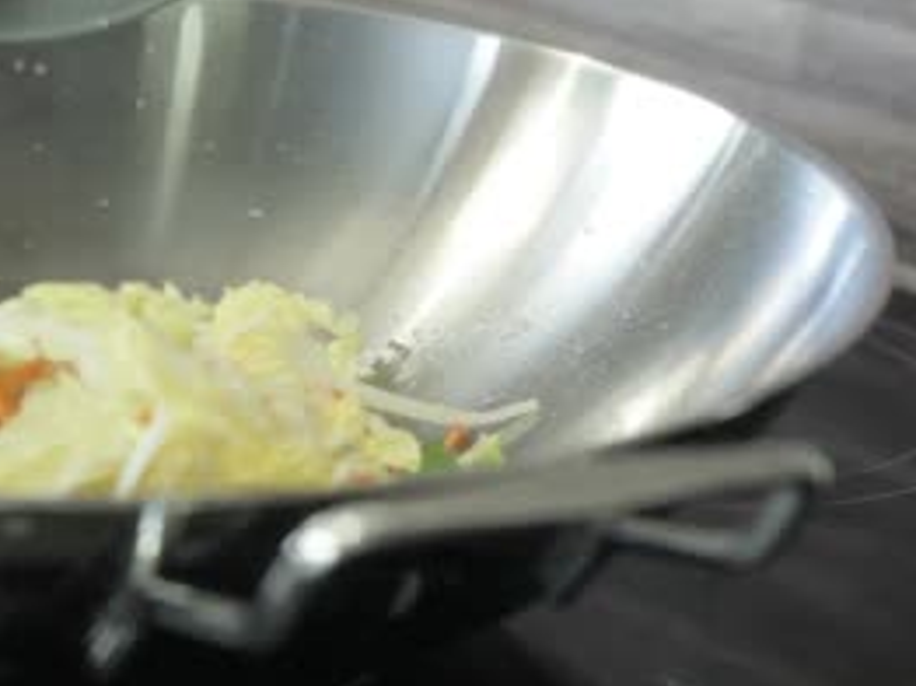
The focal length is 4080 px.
### Length of the wok handle at column 484, row 512 (longest side), in centimetres? Digits only.
13.6

